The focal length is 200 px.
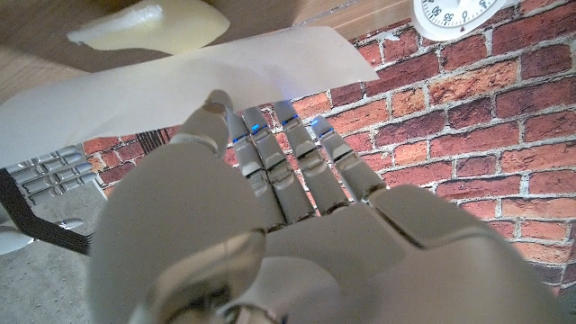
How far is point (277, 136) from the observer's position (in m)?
0.650

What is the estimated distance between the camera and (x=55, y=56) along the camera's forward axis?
7.51 inches

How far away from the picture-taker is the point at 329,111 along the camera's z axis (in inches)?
23.70

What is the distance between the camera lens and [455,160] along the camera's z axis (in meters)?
0.594

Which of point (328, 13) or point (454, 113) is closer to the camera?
point (328, 13)

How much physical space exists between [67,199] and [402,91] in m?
1.236

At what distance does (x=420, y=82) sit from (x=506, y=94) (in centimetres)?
20.8

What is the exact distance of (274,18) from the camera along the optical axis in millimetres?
268

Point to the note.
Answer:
[148,25]

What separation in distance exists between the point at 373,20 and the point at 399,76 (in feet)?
0.649

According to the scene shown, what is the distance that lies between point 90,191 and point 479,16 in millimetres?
1230

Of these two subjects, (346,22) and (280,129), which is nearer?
(346,22)

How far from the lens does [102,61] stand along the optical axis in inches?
9.02

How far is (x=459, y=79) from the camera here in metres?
0.529

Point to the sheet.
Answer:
(180, 90)

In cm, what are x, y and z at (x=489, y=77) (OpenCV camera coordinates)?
(53.0, -21.2, 51.5)

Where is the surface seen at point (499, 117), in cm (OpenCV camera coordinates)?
(58.2, -12.4, 53.8)

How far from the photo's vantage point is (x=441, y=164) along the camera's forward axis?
60.5 cm

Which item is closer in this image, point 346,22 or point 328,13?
point 328,13
